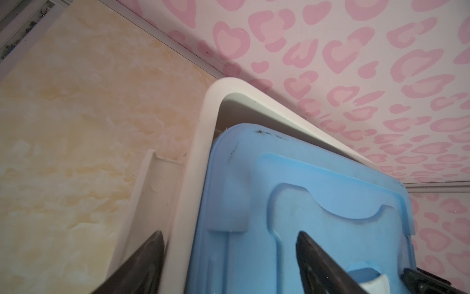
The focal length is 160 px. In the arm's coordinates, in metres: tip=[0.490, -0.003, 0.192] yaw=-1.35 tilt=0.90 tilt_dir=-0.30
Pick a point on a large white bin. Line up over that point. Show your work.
Large white bin: at (193, 152)
Spot straight below the gripper: (227, 241)
Gap right in the image ≈ -0.022 m
Gap up in the image ≈ 0.047 m
Image right, in the arm's axes = (cos(yaw), sin(yaw)) = (cos(-1.35), sin(-1.35)) = (0.219, -0.976)
Image up, in the arm's axes = (-sin(yaw), cos(yaw)) = (0.976, 0.219)
Move = gap right · image right + gap up · image up = -0.022 · (0.219, -0.976) + 0.047 · (0.976, 0.219) = (0.041, 0.032) m
New position = tip + move = (0.490, -0.003) + (0.041, 0.032) = (0.531, 0.029) m
Length of the move = √(0.041² + 0.032²) = 0.052 m
Lined up already (within 0.02 m)? 0.052 ≥ 0.02, so no
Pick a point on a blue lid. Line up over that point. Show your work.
Blue lid: at (305, 178)
Spot straight below the gripper: (227, 241)
Gap right in the image ≈ 0.078 m
Gap up in the image ≈ 0.037 m
Image right, in the arm's axes = (cos(yaw), sin(yaw)) = (cos(-1.35), sin(-1.35)) = (0.219, -0.976)
Image up, in the arm's axes = (-sin(yaw), cos(yaw)) = (0.976, 0.219)
Move = gap right · image right + gap up · image up = 0.078 · (0.219, -0.976) + 0.037 · (0.976, 0.219) = (0.053, -0.068) m
New position = tip + move = (0.490, -0.003) + (0.053, -0.068) = (0.543, -0.071) m
Length of the move = √(0.053² + (-0.068)²) = 0.086 m
Lined up already (within 0.02 m)? 0.086 ≥ 0.02, so no
